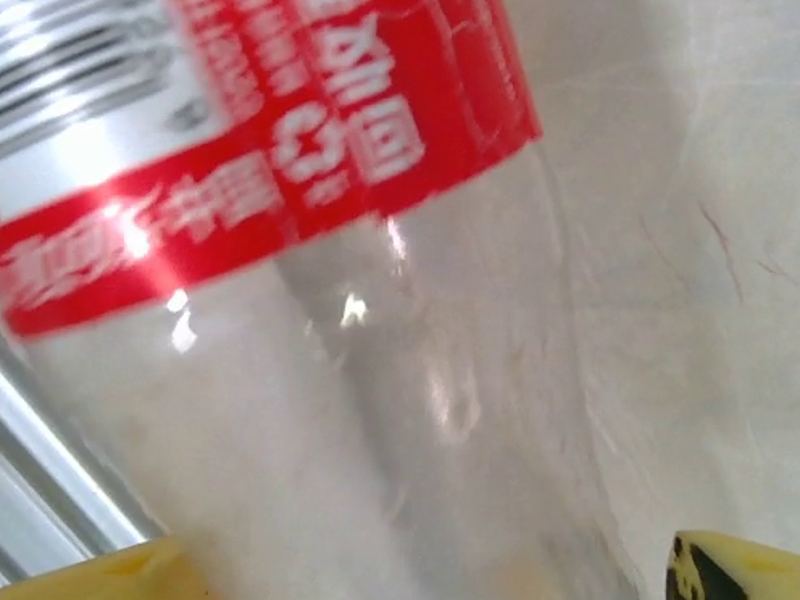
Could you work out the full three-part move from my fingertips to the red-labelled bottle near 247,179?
0.018 meters to the left, 0.059 meters up, 0.011 meters back
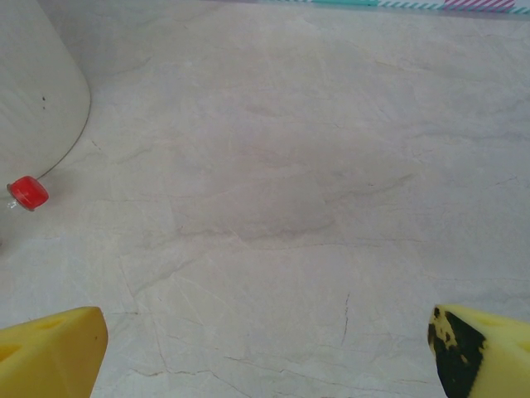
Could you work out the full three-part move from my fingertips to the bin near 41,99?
0.210 meters to the left, 0.023 meters up, 0.246 meters forward
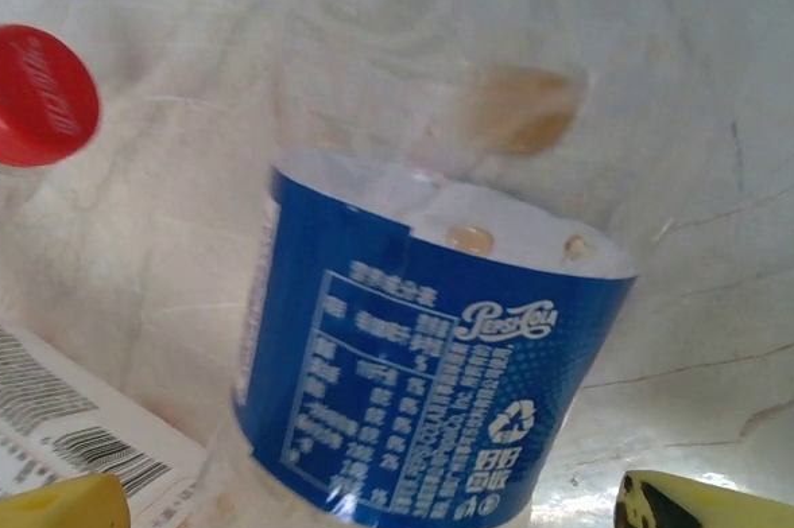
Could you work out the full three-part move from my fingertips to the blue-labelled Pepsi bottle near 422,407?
0.006 meters to the right, 0.032 meters up, 0.015 meters back
